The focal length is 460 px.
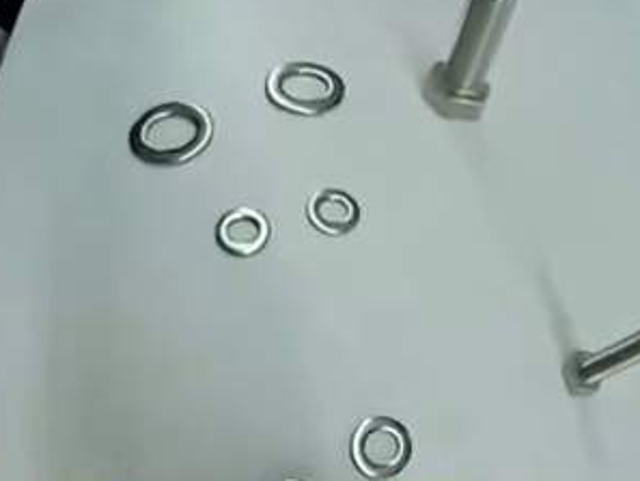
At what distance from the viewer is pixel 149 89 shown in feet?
0.633

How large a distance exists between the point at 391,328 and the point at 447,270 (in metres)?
0.032

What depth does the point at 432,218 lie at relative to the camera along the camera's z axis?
0.173m

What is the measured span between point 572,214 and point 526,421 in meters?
0.098

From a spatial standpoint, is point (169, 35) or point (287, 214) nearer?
point (287, 214)

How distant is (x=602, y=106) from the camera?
0.237 meters

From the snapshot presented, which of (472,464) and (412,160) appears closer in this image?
(472,464)

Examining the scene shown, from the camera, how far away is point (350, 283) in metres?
0.154

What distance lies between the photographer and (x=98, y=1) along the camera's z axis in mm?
236

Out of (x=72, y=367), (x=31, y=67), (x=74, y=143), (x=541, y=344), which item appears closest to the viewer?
(x=72, y=367)

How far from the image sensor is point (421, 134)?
0.195 meters

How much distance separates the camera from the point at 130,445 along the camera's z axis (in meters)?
0.118

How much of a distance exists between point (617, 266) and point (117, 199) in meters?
0.215

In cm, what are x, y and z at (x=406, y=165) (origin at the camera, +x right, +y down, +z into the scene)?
(3.6, -3.1, 18.5)

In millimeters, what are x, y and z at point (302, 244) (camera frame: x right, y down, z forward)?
(-6, 1, 159)

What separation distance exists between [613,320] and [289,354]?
13.8 centimetres

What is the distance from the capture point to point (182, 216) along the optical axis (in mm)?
160

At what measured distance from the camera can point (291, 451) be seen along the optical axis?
0.407ft

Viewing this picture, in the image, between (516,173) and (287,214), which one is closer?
(287,214)

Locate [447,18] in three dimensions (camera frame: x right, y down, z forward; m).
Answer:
(0.084, -0.139, 0.254)

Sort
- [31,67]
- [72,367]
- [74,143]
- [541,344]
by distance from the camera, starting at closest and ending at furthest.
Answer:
[72,367], [541,344], [74,143], [31,67]

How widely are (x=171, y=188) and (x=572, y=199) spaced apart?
0.177m

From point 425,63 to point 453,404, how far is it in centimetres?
16.8
